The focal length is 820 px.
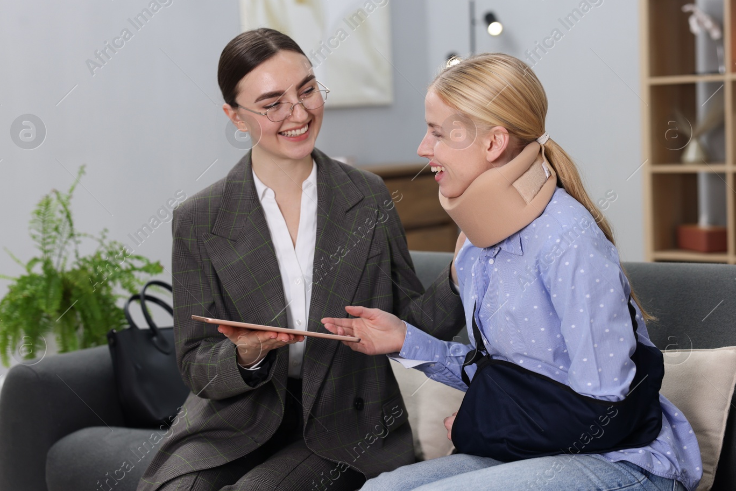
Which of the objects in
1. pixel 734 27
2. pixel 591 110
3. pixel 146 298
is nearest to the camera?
pixel 146 298

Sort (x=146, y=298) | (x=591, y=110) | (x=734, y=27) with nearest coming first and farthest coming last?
(x=146, y=298)
(x=734, y=27)
(x=591, y=110)

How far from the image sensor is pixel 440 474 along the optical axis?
1.41 meters

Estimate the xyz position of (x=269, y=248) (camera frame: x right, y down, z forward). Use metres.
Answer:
(-0.20, 0.01, 1.69)

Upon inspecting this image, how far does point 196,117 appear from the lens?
13.6ft

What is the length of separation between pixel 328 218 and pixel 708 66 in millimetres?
3102

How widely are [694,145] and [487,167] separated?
2876 mm

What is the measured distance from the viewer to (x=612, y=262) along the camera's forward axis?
51.3 inches

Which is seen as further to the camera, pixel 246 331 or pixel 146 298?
pixel 146 298

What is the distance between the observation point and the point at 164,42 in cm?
397

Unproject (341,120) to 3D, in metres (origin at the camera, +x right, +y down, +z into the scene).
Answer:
(-0.16, -0.73, 4.80)

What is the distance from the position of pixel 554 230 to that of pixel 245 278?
2.13 ft

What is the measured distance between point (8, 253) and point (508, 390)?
9.47ft

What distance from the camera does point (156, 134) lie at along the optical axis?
13.1 ft

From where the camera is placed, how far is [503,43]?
4.97 metres

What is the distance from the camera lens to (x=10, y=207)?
360 centimetres

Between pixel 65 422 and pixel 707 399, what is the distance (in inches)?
62.1

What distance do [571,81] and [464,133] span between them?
11.4ft

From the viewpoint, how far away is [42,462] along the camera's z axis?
214 centimetres

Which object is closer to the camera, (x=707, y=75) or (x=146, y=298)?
(x=146, y=298)

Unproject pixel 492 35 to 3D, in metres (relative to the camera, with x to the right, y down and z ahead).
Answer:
(0.68, -1.16, 4.53)

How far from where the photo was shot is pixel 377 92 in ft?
16.3
